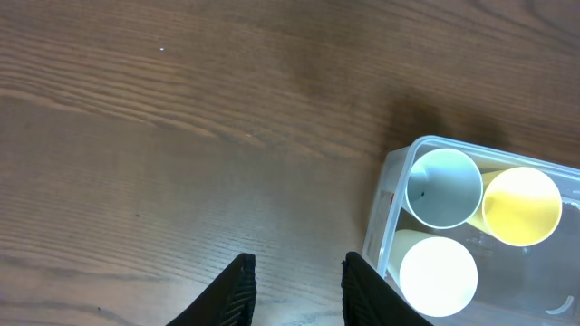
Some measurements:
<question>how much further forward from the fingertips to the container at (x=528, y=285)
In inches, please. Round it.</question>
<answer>8</answer>
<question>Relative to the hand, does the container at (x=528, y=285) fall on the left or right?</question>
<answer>right</answer>
